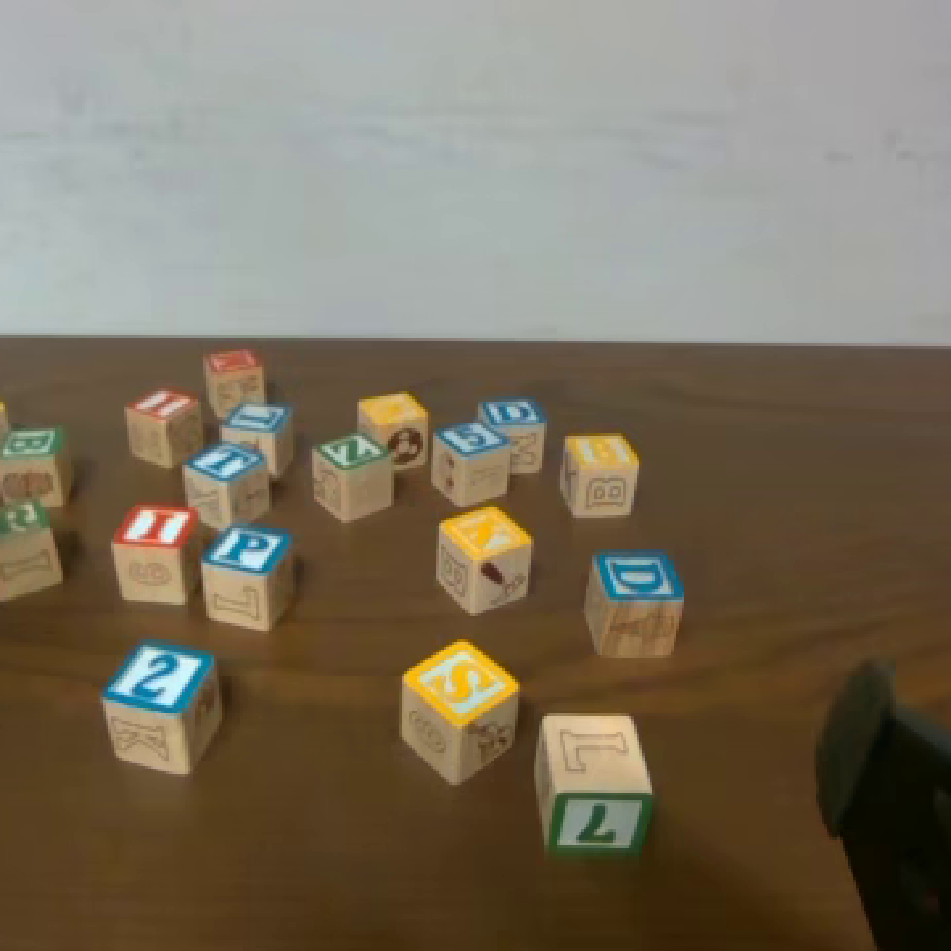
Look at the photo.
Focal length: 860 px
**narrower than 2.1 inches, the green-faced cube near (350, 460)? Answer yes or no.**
yes

